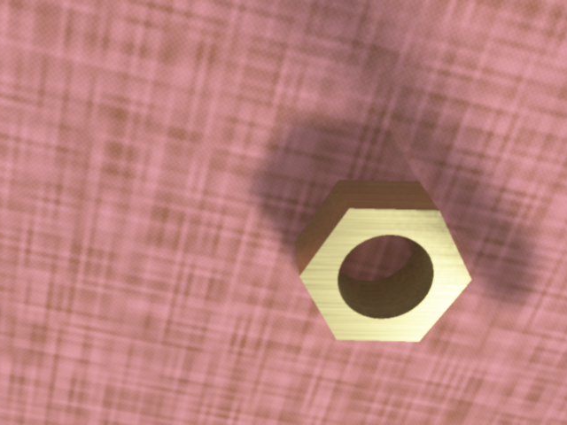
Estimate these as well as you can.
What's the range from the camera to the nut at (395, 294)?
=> 9.3cm
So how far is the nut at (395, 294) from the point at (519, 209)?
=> 2.1cm
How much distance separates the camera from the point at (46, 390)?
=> 10.2cm
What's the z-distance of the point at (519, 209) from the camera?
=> 9.4cm
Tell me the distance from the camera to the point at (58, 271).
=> 9.4cm
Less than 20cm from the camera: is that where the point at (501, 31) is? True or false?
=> True
